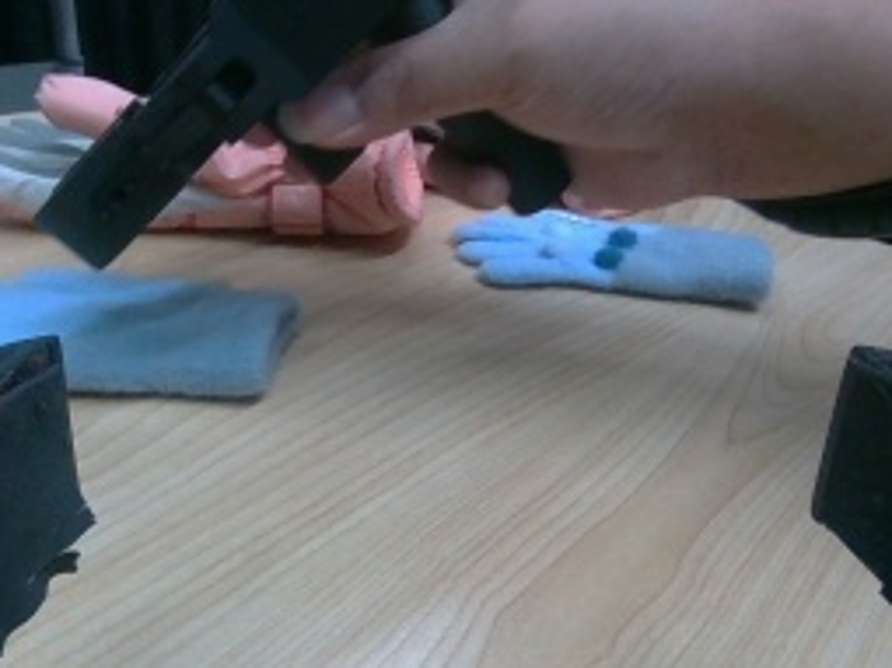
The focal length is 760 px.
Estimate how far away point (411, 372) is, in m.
0.252
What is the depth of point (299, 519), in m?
0.188
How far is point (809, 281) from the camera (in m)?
0.343
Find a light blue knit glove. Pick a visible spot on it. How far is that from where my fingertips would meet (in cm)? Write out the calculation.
Where the fingertips would meet: at (438, 393), depth ≈ 11.4 cm
Light blue knit glove: at (550, 246), depth ≈ 33.4 cm
Ahead = object depth - fingertip depth = 33.4 - 11.4 = 22.0 cm
Right of the fingertips ≈ 6.8 cm
Down from the fingertips ≈ -5.0 cm
Distance = sqrt(ahead^2 + right^2 + down^2) = sqrt(22.0^2 + 6.8^2 + (-5.0)^2) = 23.6 cm
